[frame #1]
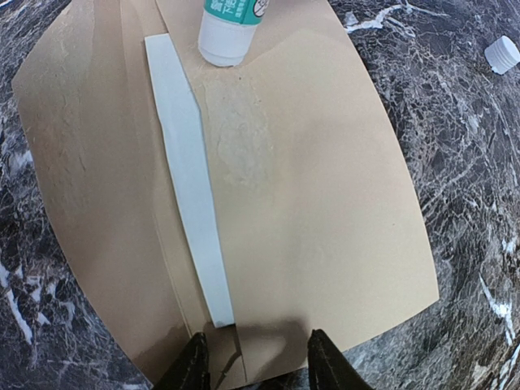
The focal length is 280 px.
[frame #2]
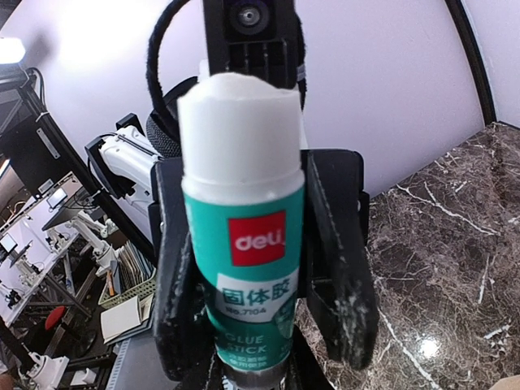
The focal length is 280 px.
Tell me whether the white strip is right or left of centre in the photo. Right.
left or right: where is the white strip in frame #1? Left.
